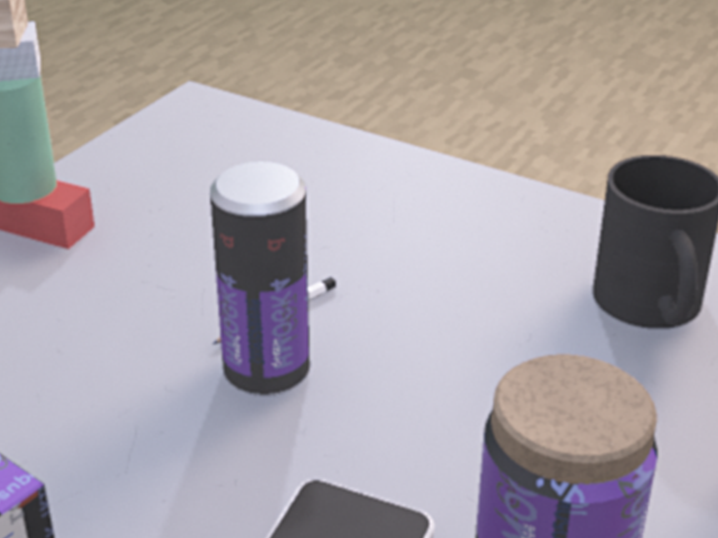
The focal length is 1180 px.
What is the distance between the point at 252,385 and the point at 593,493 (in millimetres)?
283

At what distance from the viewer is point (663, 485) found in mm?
646

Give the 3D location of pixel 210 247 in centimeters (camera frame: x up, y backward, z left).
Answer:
(1.5, -83.2, 10.5)

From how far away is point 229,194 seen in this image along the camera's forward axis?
2.080 ft

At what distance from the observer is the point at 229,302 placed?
2.185 feet

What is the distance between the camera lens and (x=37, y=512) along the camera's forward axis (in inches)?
14.66

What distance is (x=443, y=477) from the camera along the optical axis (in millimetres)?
650

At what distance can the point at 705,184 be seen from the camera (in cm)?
75.3

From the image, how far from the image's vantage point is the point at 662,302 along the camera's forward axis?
741 mm

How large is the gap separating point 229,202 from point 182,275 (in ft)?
0.61

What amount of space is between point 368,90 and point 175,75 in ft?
1.59

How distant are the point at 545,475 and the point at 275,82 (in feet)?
8.14

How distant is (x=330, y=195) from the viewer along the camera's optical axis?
0.89m

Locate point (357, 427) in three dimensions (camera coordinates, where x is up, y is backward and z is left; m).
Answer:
(-0.090, -0.682, 0.001)
